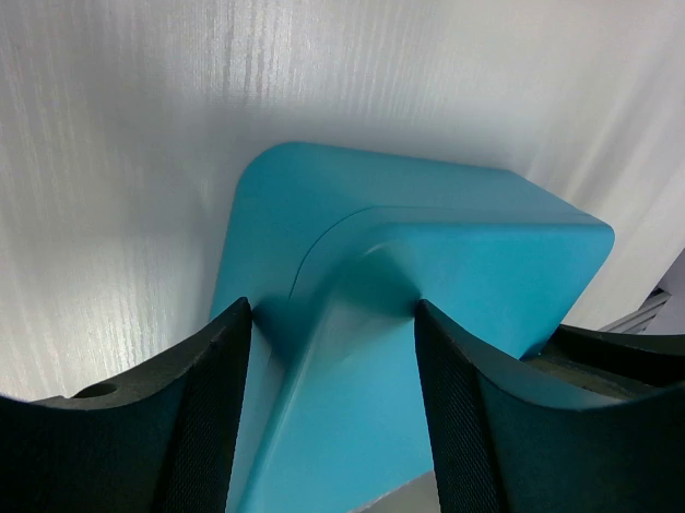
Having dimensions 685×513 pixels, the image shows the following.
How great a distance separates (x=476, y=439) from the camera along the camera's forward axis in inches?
3.19

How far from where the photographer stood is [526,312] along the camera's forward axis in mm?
205

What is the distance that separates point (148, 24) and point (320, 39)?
2.06 inches

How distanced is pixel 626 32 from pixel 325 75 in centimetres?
17.8

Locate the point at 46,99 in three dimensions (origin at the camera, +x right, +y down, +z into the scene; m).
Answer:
(-0.076, -0.040, 0.109)

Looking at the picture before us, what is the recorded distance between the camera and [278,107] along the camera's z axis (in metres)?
0.144

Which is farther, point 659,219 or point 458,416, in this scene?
point 659,219

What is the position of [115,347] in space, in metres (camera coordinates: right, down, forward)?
(-0.088, 0.036, 0.165)

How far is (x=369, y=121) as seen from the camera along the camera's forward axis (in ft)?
0.551

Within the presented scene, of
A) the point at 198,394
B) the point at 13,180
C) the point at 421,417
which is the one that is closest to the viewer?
the point at 198,394

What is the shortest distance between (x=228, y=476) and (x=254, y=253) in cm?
6.8

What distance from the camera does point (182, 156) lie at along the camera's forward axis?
0.448 feet

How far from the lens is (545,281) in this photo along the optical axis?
0.194m

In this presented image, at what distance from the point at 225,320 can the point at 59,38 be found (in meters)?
0.082

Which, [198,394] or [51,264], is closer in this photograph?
[198,394]

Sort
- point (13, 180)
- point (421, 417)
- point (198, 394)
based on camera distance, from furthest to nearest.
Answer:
1. point (421, 417)
2. point (13, 180)
3. point (198, 394)

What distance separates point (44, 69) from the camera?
0.106 meters

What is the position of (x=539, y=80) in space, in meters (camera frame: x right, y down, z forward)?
(0.095, -0.085, 0.206)

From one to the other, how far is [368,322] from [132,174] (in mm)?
87

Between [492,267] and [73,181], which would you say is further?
[492,267]

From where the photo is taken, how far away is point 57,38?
0.104 m

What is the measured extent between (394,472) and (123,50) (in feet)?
0.744

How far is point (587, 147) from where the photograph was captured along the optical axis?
0.267 metres
